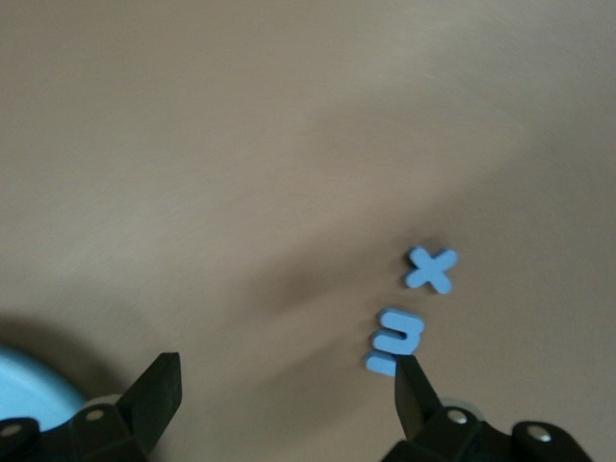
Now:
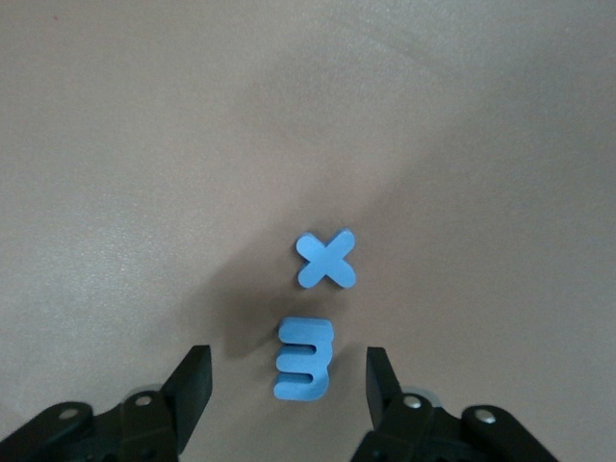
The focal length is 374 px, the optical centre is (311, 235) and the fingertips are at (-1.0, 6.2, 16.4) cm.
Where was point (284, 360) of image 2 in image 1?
[380, 340]
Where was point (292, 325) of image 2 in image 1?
[392, 314]
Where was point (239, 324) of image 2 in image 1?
[347, 306]
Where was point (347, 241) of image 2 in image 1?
[451, 258]
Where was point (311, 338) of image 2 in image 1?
[405, 327]
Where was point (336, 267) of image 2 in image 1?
[437, 276]
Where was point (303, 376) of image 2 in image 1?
[391, 356]
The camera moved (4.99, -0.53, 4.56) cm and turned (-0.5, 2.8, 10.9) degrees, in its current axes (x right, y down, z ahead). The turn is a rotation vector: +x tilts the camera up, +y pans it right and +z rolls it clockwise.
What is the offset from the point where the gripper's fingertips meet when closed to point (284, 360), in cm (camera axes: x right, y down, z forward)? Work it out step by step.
Match in image 1: (380, 340)
Lens distortion: small
Without the rotation = (380, 340) rotated by (0.5, -2.8, -10.9) degrees = (379, 323)
Disparity in x = 379 - 284 = 95 px
Pixels from centre = 379 - 311 = 68 px
Depth = (focal length * move right - pixels from centre * move ahead) / disparity = (374 * 4.99 - 68 * 4.56) / 95 = (1866.26 - 310.08) / 95 = 1556.18 / 95 = 16.4 cm
Right of the camera = (x - centre x) * depth / focal length = (284 - 311) * 16.4 / 374 = -1.2 cm
Down from the camera = (y - centre y) * depth / focal length = (360 - 235) * 16.4 / 374 = 5.5 cm
Offset = (right, down, depth) - fingertips = (-1.2, 5.5, 16.4) - (-1.0, 6.2, 16.4) = (-0.2, -0.7, 0.0) cm
Is that point where the fingertips would close? yes
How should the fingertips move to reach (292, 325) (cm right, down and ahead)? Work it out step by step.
Match in image 1: (392, 314)
Lens distortion: small
Without the rotation = (392, 314) rotated by (0.5, -2.8, -10.9) degrees = (386, 295)
Disparity in x = 386 - 292 = 94 px
Pixels from centre = 386 - 311 = 75 px
Depth = (focal length * move right - pixels from centre * move ahead) / disparity = (374 * 4.99 - 75 * 4.56) / 94 = (1866.26 - 342) / 94 = 1524.26 / 94 = 16.2 cm
Right of the camera = (x - centre x) * depth / focal length = (292 - 311) * 16.2 / 374 = -0.8 cm
Down from the camera = (y - centre y) * depth / focal length = (325 - 235) * 16.2 / 374 = 3.9 cm
Offset = (right, down, depth) - fingertips = (-0.8, 3.9, 16.2) - (-1.0, 6.2, 16.4) = (0.2, -2.3, -0.2) cm
Is that point where the fingertips would close? no
